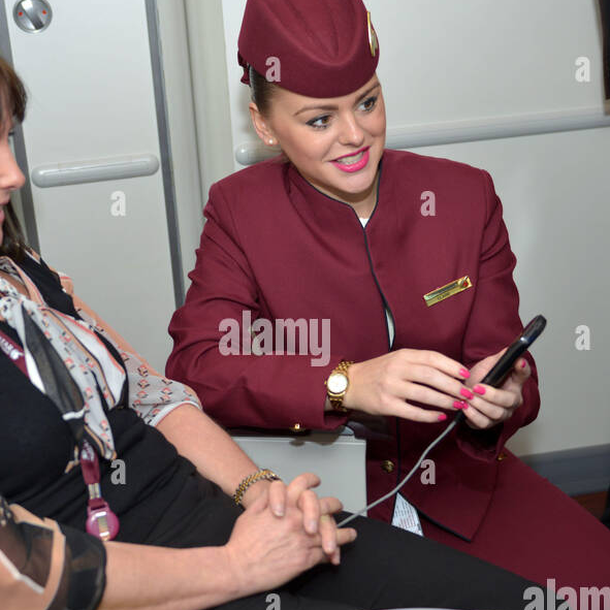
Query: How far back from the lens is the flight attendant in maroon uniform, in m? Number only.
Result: 1.97
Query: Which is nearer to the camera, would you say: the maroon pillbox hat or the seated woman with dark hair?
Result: seated woman with dark hair
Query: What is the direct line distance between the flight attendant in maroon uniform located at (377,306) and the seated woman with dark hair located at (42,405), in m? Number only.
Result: 0.54
